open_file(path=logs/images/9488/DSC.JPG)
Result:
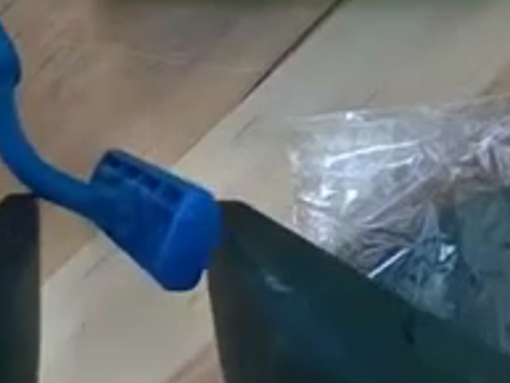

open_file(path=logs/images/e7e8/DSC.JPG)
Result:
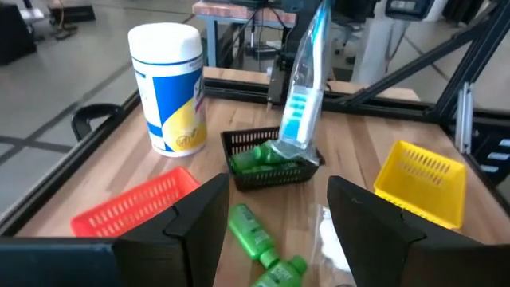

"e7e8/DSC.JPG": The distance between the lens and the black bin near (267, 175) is forty centimetres.
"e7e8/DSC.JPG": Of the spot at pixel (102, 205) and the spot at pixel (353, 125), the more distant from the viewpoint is the spot at pixel (353, 125).
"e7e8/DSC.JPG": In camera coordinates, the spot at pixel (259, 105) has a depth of sixty-four centimetres.
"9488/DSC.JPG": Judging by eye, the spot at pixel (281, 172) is fourteen centimetres from the camera.
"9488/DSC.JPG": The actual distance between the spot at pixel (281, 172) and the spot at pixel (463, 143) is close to three centimetres.
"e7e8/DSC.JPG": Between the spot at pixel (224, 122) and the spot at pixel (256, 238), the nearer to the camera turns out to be the spot at pixel (256, 238).
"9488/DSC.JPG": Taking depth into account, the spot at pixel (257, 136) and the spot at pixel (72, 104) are three centimetres apart.
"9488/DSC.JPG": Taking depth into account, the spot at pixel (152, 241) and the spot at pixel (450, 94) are seven centimetres apart.
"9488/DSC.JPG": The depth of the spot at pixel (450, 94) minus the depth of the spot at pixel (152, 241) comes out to five centimetres.
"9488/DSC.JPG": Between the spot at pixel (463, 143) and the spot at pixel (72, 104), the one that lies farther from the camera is the spot at pixel (463, 143).
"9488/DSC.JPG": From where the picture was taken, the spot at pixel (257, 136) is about fourteen centimetres away.
